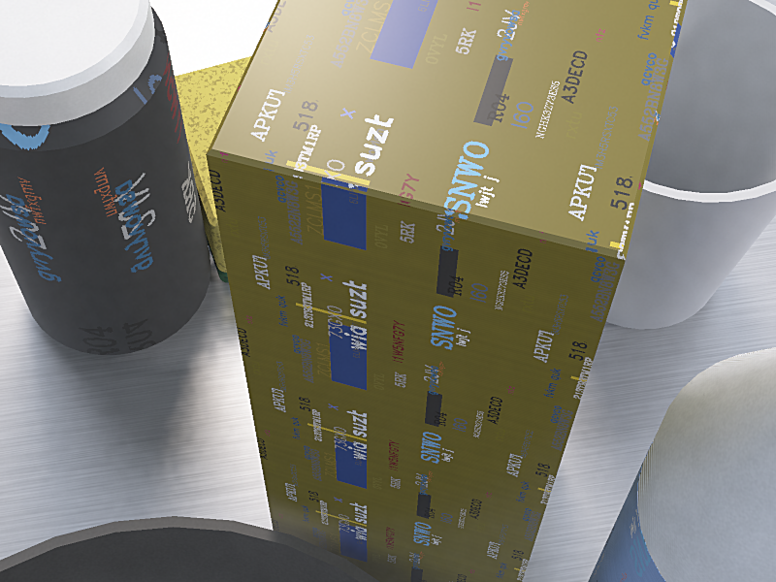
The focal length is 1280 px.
farther object (pixel x=49, y=185 | pixel x=695, y=166) ... pixel x=695, y=166
depth of pixel x=447, y=457 ... 27.2 cm
distance camera to pixel x=551, y=325 ... 21.5 cm
pixel x=656, y=124/pixel x=630, y=310 farther from lens ... pixel x=630, y=310
